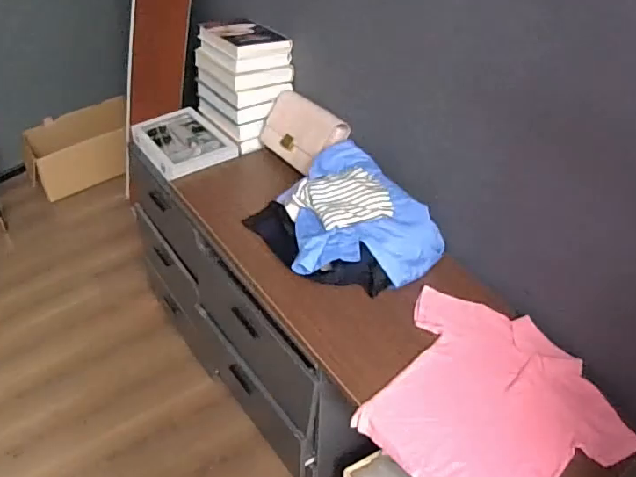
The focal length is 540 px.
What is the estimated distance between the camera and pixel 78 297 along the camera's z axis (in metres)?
1.905

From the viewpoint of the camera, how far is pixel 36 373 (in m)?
1.612

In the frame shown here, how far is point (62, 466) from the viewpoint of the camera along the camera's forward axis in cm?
140.4

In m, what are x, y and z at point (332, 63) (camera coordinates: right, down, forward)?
(0.036, -0.429, 1.268)

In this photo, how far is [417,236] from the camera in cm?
108.6

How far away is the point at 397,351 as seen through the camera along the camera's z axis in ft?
3.114

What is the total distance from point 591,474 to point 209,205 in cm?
100.4

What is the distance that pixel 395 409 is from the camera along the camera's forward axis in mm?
861

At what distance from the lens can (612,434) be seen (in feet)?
2.551

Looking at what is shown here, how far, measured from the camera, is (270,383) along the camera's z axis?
3.741 feet

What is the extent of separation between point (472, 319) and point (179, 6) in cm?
122.2

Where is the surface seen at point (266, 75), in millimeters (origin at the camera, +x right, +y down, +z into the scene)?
(-132, -428, 1359)

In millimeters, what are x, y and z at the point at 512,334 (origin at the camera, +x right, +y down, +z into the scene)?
(375, 176, 978)

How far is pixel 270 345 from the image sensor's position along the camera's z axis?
1103mm
